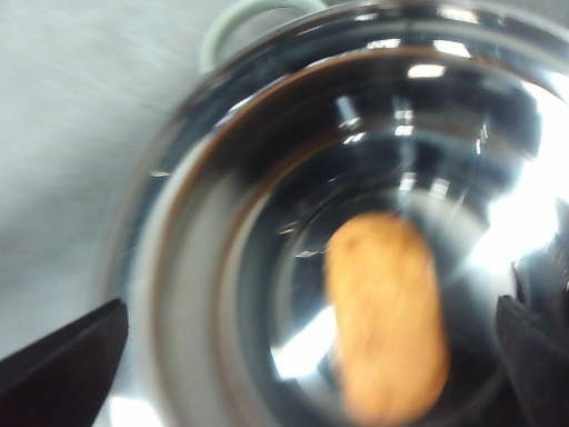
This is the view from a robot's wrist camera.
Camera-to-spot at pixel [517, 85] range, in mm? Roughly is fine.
The spot at pixel [517, 85] is at a depth of 198 mm.

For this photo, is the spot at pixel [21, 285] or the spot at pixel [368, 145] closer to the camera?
Of the spot at pixel [21, 285] and the spot at pixel [368, 145], nearest the camera position is the spot at pixel [368, 145].

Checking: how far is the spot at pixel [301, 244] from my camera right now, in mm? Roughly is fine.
Seen from the camera, the spot at pixel [301, 244] lies at a depth of 288 mm.

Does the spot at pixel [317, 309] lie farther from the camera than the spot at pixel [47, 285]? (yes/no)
No

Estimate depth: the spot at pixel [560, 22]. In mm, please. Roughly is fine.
The spot at pixel [560, 22] lies at roughly 316 mm from the camera.

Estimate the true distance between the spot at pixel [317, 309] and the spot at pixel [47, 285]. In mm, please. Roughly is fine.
The straight-line distance between the spot at pixel [317, 309] and the spot at pixel [47, 285] is 198 mm.

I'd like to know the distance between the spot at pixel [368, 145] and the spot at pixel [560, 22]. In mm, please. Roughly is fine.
The spot at pixel [368, 145] and the spot at pixel [560, 22] sit about 173 mm from each other.

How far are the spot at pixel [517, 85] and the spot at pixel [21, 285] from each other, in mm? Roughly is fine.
The actual distance between the spot at pixel [517, 85] and the spot at pixel [21, 285] is close to 338 mm.

